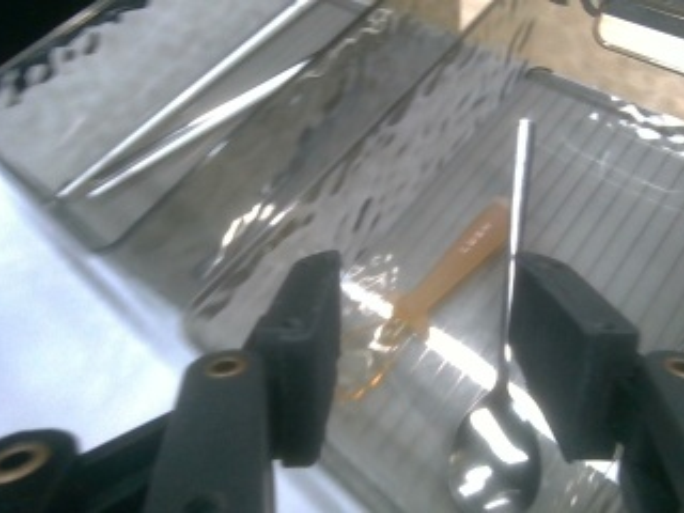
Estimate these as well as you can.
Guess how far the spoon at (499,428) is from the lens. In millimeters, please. 191 mm
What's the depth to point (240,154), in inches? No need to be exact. 9 in
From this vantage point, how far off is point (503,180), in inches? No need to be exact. 10 in
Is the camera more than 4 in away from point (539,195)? Yes
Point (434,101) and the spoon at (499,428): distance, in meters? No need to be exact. 0.15 m
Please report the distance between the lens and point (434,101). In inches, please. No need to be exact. 9 in
